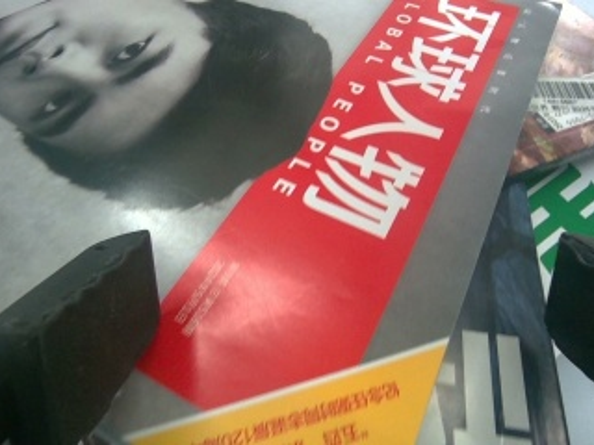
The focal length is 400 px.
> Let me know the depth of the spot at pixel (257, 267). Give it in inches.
roughly 3.6 in
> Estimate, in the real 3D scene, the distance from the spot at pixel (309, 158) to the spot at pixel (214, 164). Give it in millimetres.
roughly 25 mm
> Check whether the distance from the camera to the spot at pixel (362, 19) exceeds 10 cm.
yes
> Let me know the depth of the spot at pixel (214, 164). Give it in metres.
roughly 0.107 m
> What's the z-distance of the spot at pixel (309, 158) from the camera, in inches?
roughly 4.3 in
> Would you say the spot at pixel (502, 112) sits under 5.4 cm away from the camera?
no
